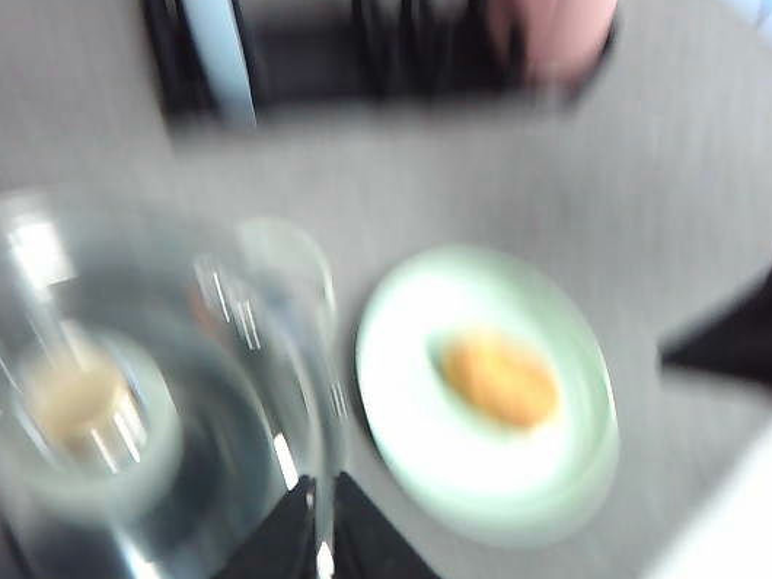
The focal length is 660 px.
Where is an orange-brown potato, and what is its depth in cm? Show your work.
Pixel: (500, 379)
Edge pixels: (446, 344), (556, 412)
Apparent span = sqrt((556 - 446)**2 + (412 - 344)**2) = 129 px
Physical span ~ 9.4 cm
Depth = focal length * physical span / apparent span = 660 * 9.4 / 129 = 48.1 cm
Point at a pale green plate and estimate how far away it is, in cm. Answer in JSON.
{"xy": [418, 407], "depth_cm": 51.7}
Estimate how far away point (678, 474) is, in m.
0.54
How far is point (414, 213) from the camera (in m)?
0.59
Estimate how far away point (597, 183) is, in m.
0.66
